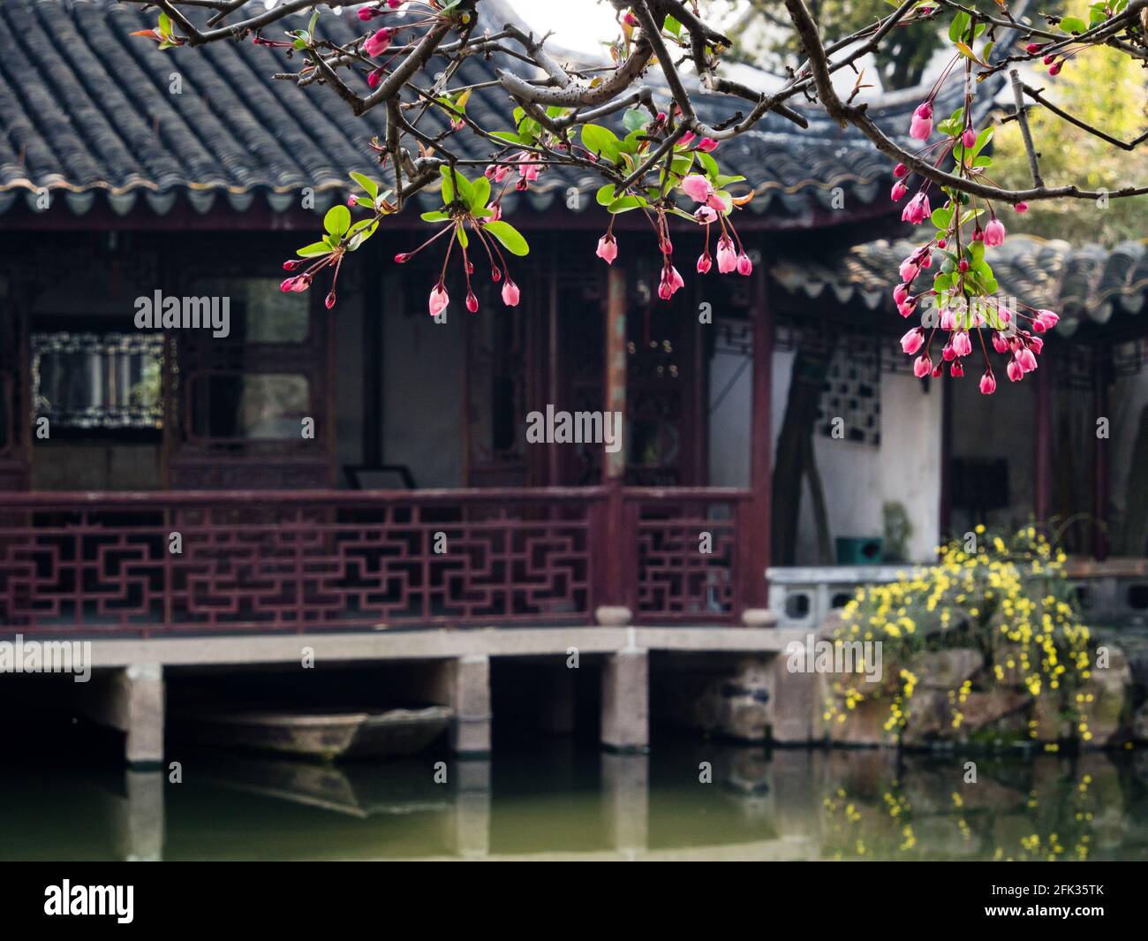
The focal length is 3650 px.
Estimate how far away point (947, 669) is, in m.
19.531
